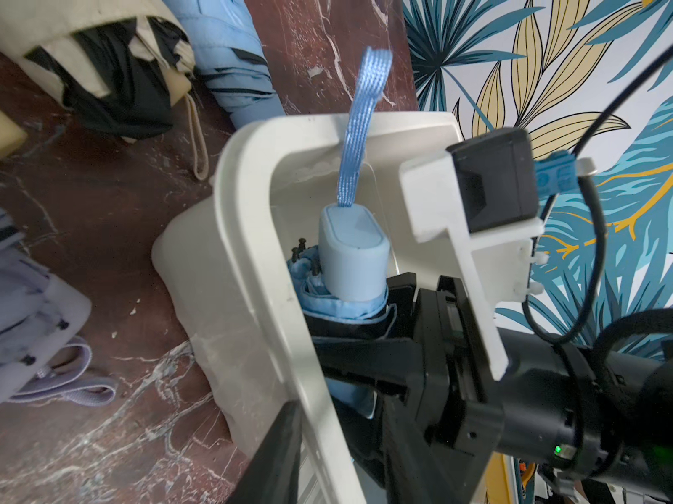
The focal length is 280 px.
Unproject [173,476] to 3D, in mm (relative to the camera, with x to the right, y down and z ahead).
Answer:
(-109, 141, 191)

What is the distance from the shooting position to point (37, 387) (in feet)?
0.458

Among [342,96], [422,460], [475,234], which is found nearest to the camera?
[422,460]

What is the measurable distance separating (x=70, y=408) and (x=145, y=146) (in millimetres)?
153

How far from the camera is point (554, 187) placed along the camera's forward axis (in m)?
0.117

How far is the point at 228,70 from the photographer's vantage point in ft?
0.707

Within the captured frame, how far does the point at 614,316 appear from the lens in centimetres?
53.7

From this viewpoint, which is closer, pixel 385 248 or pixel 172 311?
pixel 385 248

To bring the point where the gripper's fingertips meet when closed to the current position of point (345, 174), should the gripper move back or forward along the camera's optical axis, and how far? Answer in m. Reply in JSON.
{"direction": "forward", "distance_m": 0.031}

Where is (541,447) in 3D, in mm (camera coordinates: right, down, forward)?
(91, 82, 124)

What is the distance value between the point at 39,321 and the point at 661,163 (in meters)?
0.766

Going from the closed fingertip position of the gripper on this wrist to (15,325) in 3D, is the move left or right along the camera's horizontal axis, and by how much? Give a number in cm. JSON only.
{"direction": "left", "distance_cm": 13.0}

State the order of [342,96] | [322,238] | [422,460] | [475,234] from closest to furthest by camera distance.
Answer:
[422,460] → [475,234] → [322,238] → [342,96]

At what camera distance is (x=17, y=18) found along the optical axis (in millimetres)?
120

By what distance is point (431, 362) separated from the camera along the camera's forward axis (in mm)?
119

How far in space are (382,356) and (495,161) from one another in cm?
8.5

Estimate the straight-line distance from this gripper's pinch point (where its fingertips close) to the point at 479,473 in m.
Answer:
0.062

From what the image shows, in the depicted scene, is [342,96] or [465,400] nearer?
[465,400]

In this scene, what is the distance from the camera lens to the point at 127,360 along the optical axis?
0.177m

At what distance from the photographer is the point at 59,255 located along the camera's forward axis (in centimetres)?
15.7

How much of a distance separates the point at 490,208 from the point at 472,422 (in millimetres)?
75

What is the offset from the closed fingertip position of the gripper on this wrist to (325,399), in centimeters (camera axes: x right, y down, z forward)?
(-0.6, 0.0, 0.7)

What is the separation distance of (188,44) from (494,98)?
60.8 cm

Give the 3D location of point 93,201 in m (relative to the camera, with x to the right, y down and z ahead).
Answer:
(-0.145, -0.028, 0.171)

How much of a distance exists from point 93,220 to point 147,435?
0.130 metres

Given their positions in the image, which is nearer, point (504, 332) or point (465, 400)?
point (465, 400)

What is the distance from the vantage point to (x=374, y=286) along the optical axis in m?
0.128
